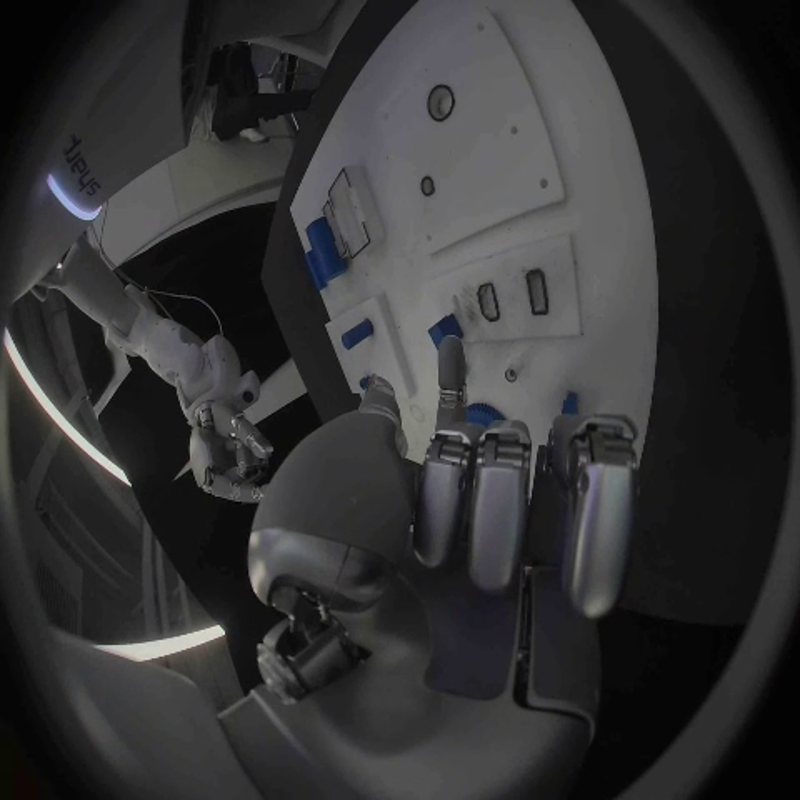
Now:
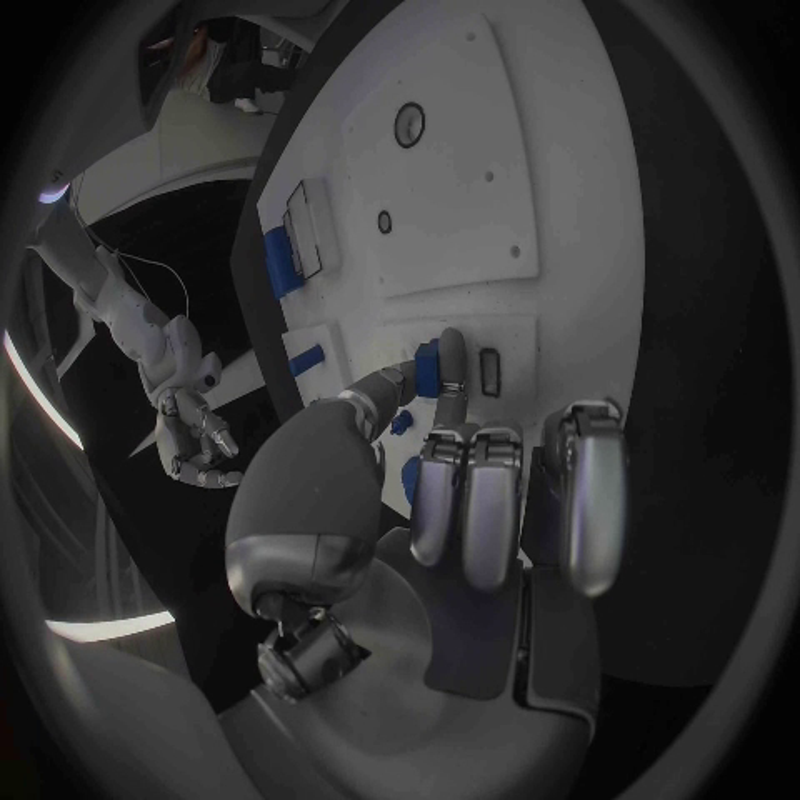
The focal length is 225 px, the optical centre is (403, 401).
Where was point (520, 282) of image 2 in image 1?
[551, 210]
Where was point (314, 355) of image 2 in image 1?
[362, 330]
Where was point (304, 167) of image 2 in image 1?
[340, 159]
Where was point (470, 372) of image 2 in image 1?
[519, 298]
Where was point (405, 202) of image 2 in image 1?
[445, 165]
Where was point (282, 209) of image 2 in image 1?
[322, 200]
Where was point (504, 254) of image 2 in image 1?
[534, 187]
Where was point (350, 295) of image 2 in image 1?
[397, 263]
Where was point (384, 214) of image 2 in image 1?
[426, 179]
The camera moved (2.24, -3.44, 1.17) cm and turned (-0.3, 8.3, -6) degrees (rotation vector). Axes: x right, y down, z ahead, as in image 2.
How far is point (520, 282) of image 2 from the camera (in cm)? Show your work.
In image 1: (551, 210)
Lens distortion: too large to triangulate
Estimated depth ~ 9.8 cm
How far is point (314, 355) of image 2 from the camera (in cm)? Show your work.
In image 1: (362, 330)
Lens distortion: too large to triangulate
Estimated depth ~ 22.4 cm
